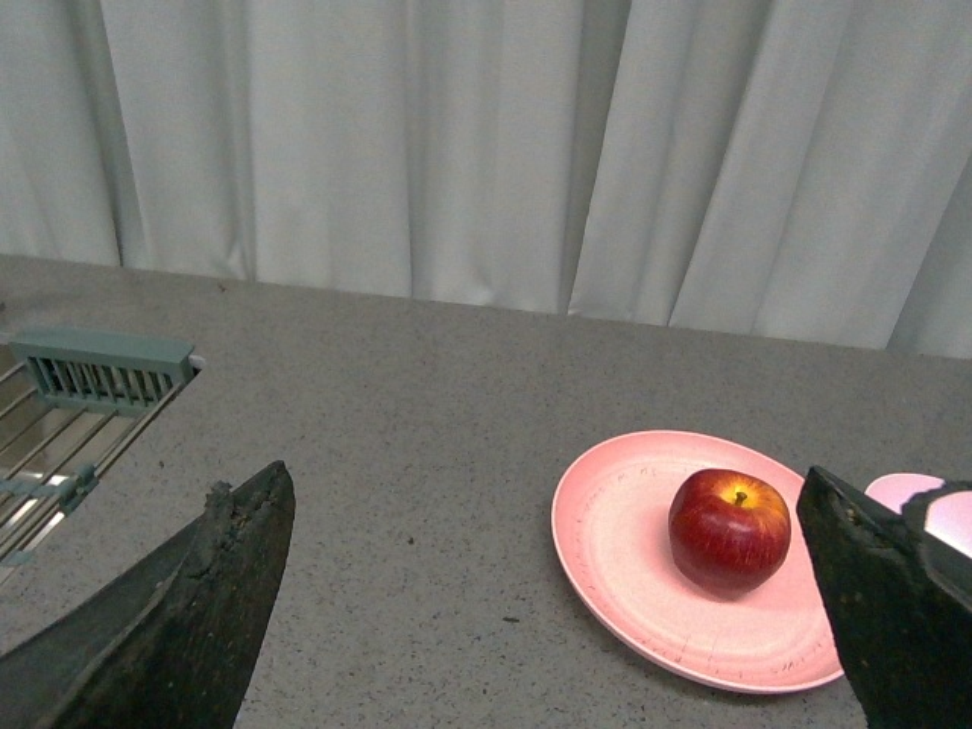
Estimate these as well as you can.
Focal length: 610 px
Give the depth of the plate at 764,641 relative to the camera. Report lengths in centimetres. 39.1
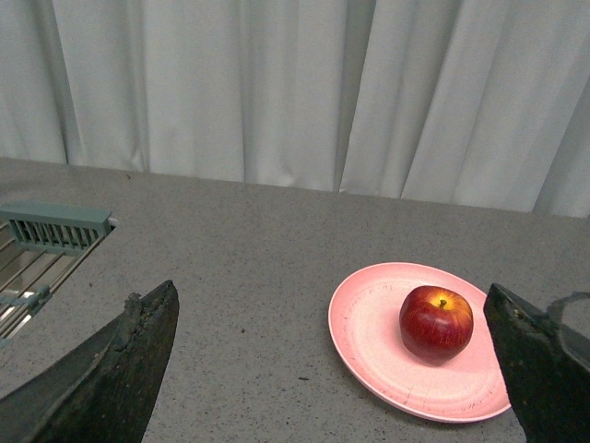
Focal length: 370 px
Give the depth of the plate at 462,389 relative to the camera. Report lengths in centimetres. 39.0
